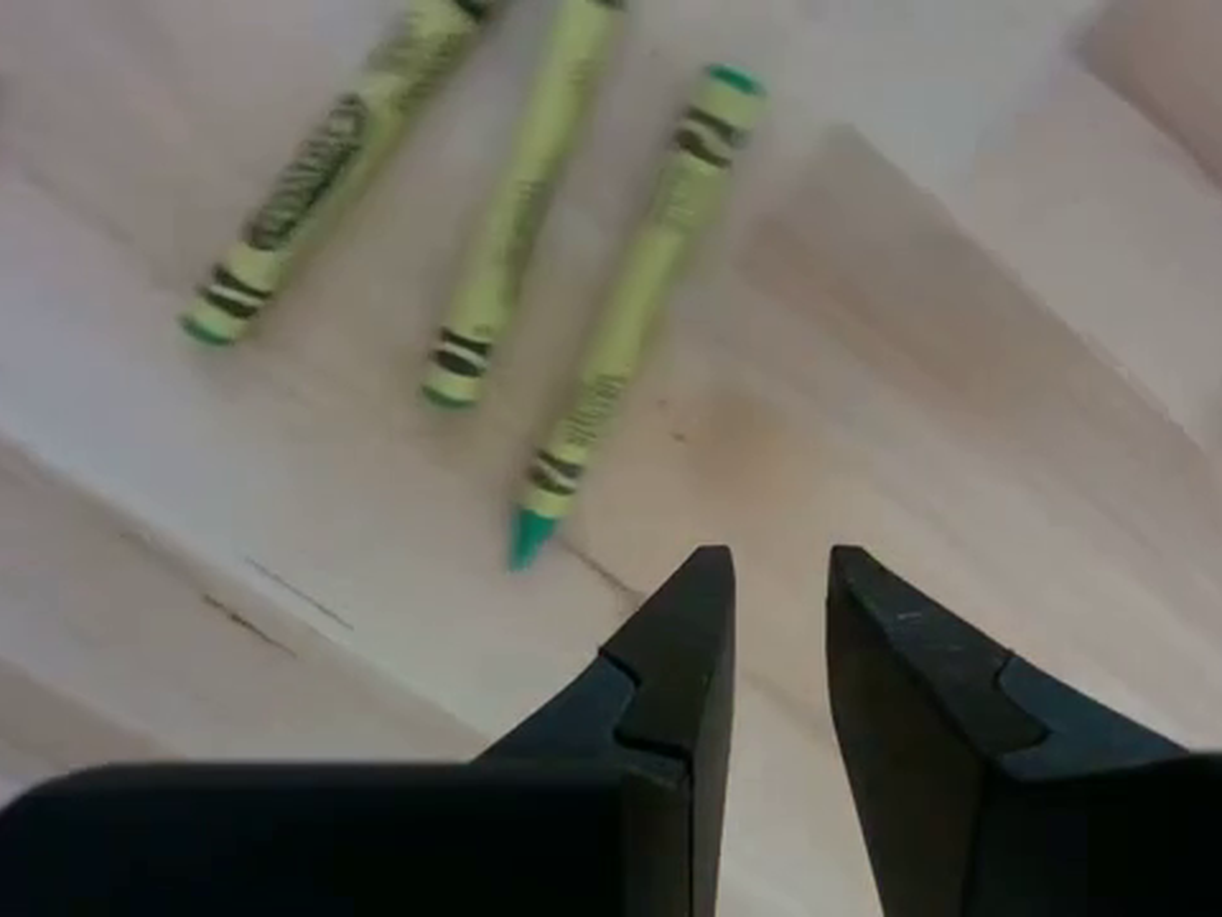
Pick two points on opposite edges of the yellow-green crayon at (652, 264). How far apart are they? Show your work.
Physical size ~ 9.2 cm
Edges: (514, 567), (741, 72)
Size in the image = sqrt((741 - 514)**2 + (567 - 72)**2) = 545 px
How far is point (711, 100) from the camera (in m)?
0.12
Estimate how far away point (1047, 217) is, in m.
0.14
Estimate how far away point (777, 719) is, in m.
0.17
